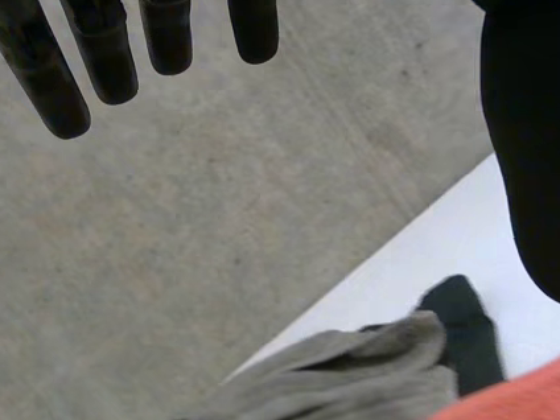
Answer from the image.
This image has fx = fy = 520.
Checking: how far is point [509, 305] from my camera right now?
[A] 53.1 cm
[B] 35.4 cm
B
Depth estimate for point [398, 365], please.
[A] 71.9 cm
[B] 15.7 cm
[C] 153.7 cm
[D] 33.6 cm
D
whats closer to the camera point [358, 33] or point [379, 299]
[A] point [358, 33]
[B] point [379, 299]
B
